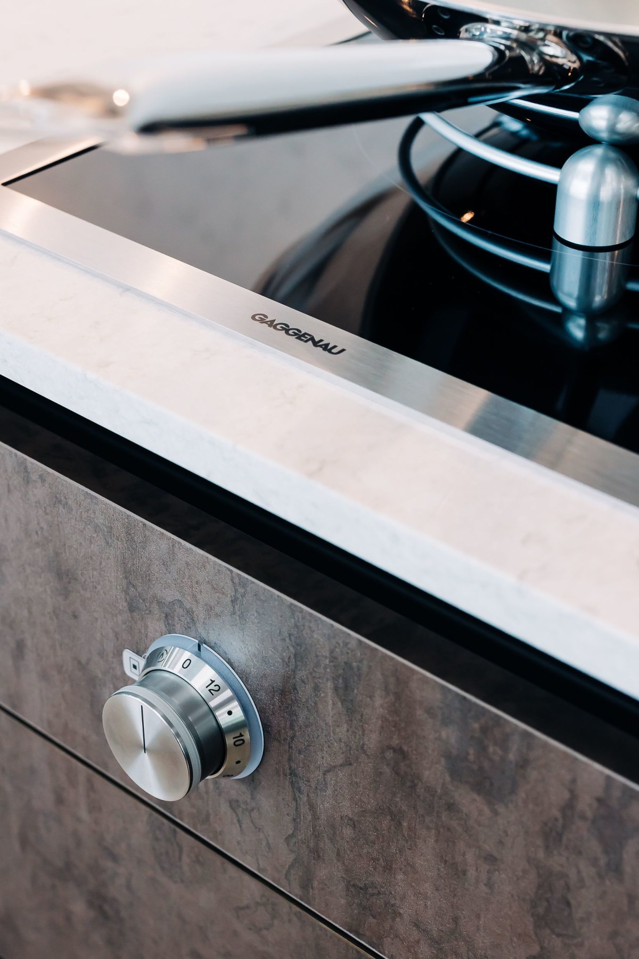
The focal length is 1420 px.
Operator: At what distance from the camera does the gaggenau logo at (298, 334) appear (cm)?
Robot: Depth: 58.1 centimeters.
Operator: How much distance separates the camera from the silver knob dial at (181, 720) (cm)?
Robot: Looks like 57.0 centimeters.
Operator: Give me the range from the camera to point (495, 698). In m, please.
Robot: Depth: 0.506 meters.
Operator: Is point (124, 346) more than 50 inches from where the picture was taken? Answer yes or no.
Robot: no
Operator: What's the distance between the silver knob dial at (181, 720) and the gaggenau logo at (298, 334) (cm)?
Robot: Straight line: 16.3 centimeters.
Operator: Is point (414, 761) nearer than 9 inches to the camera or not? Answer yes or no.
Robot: no
